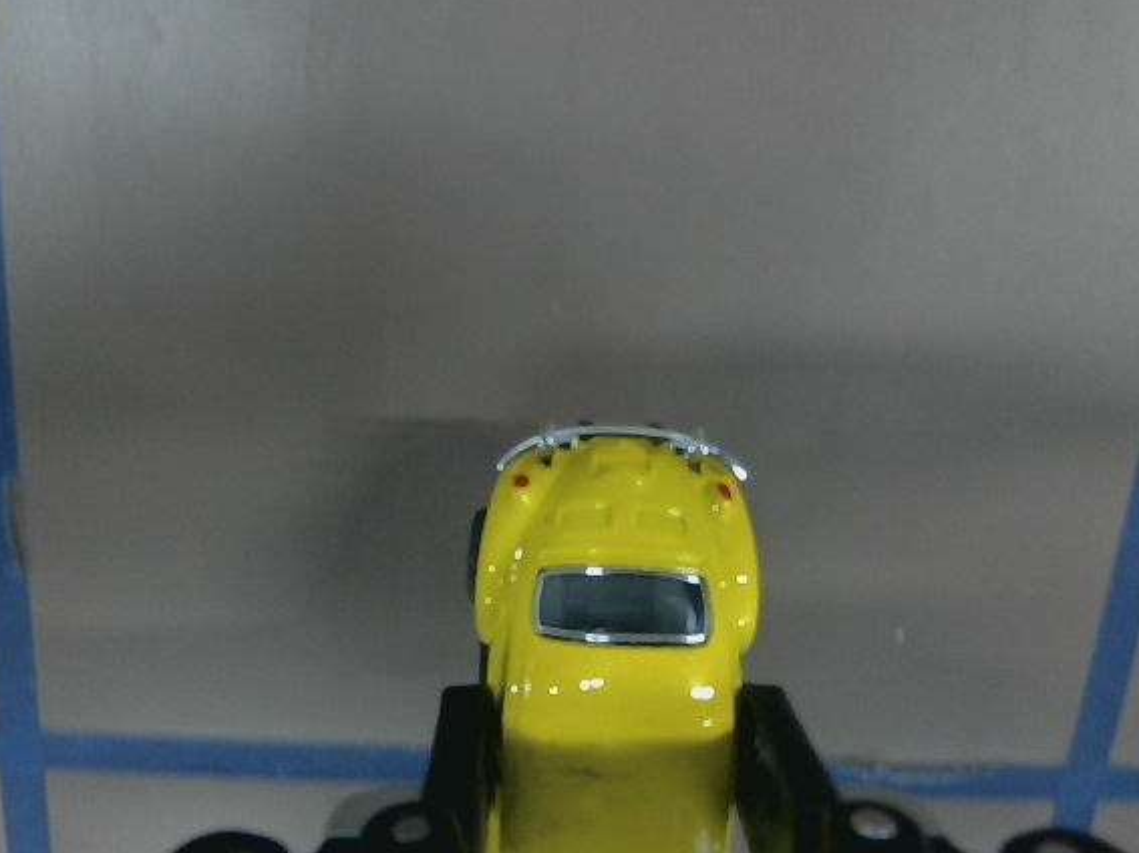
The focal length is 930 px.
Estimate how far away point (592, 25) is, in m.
0.17
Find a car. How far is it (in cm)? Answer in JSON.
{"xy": [614, 568], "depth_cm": 14.0}
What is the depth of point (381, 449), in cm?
19.2
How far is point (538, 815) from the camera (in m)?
0.13
